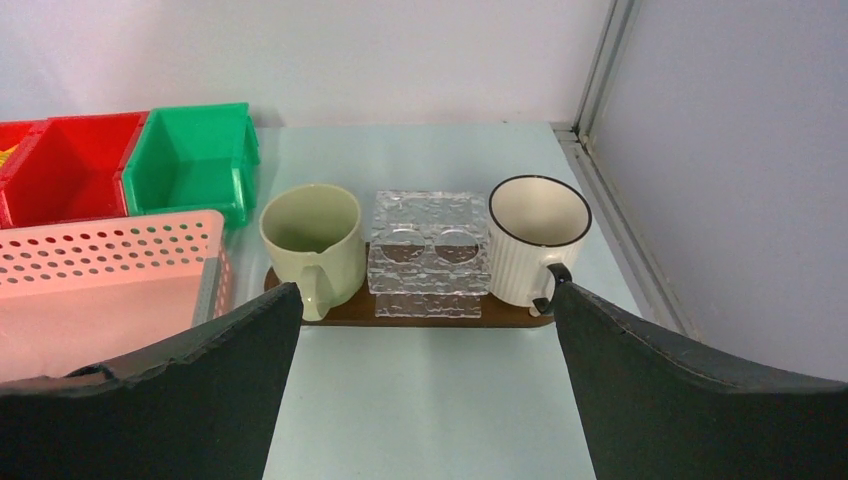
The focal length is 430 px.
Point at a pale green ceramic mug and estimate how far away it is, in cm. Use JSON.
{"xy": [312, 240], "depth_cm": 42.8}
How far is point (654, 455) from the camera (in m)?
0.084
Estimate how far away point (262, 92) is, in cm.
65.0
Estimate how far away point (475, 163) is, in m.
0.609
